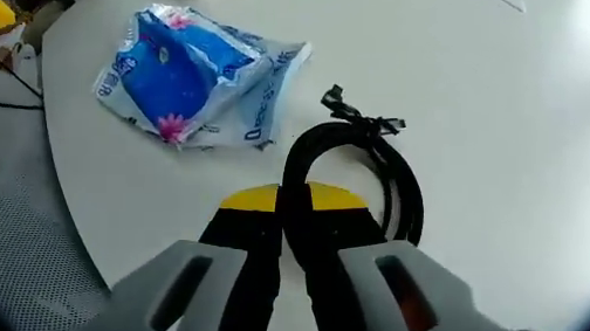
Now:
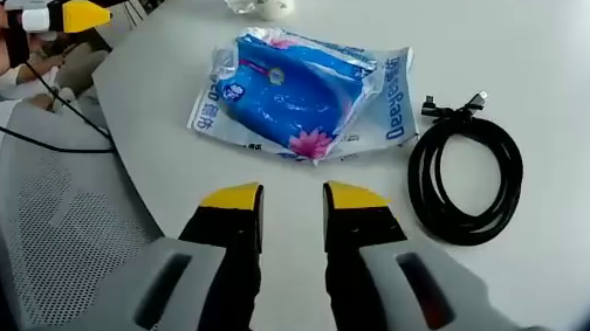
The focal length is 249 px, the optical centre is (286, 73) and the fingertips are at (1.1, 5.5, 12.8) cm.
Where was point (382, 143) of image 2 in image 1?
[239, 141]
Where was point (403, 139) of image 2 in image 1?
[259, 143]
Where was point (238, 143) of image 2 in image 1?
[122, 115]
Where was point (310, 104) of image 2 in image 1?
[184, 88]
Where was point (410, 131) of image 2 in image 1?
[264, 136]
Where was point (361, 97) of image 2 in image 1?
[216, 88]
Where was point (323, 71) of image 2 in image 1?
[197, 56]
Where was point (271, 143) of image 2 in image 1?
[145, 120]
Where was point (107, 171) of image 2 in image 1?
[33, 127]
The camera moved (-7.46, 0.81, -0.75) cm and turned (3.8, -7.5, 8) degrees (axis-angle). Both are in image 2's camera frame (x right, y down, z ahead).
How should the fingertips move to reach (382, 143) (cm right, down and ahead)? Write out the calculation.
Match in image 1: (239, 141)
Lens distortion: too large to triangulate
Depth ≈ 16.9 cm
Right of the camera ≈ 7.1 cm
Down from the camera ≈ 5.1 cm
Offset = (right, down, depth) - fingertips = (7.1, 5.1, 16.9) - (1.1, 5.5, 12.8) = (6.0, -0.4, 4.1) cm
Between the fingers? no
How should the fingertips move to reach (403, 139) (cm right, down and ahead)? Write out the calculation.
Match in image 1: (259, 143)
Lens distortion: too large to triangulate
Depth ≈ 15.9 cm
Right of the camera ≈ 8.4 cm
Down from the camera ≈ 4.7 cm
Offset = (right, down, depth) - fingertips = (8.4, 4.7, 15.9) - (1.1, 5.5, 12.8) = (7.3, -0.8, 3.1) cm
Between the fingers? no
